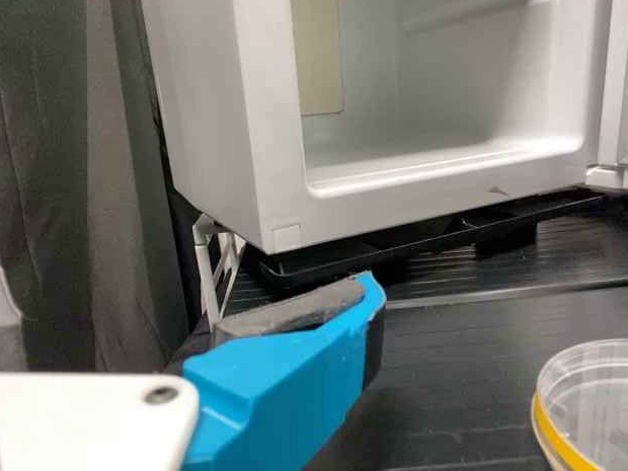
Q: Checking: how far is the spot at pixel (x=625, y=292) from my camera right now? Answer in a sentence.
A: It's about 28.6 cm away.
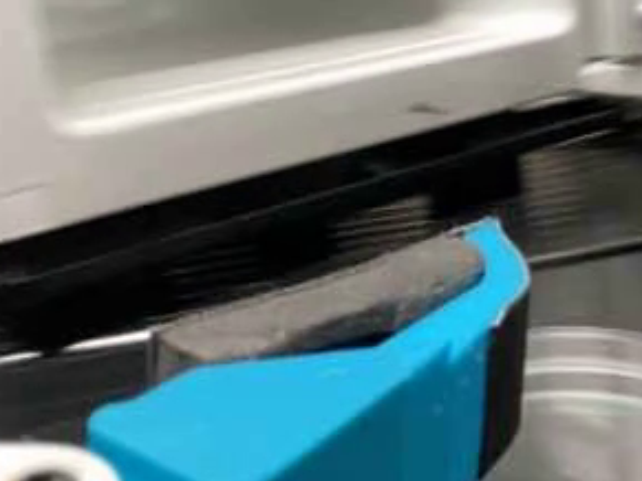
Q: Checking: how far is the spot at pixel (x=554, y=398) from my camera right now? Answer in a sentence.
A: It's about 28.1 cm away.
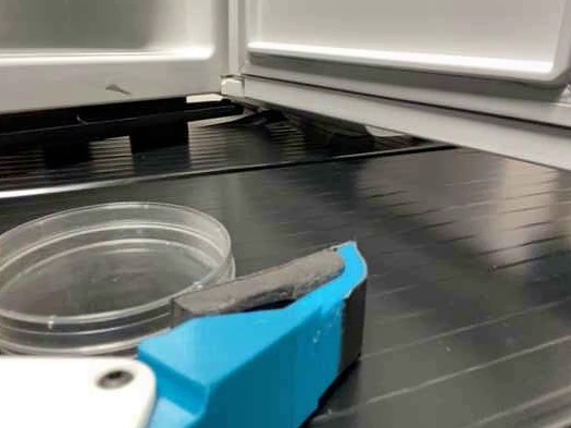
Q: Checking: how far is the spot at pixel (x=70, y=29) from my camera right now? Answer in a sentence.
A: It's about 60.6 cm away.
